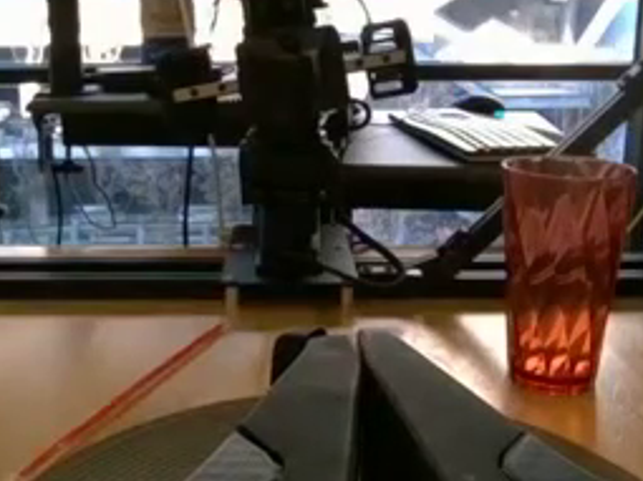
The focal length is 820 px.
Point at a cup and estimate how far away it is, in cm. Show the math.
Location: (566, 192)
Edge pixels: (508, 275), (616, 275)
Size in the image = 616 - 508 = 108 px
Actual size: about 7.4 cm
Depth = focal length * actual size / size in the image = 820 * 7.4 / 108 = 56.2 cm
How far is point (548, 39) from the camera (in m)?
3.211
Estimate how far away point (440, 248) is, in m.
0.792
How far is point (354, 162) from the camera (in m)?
1.076
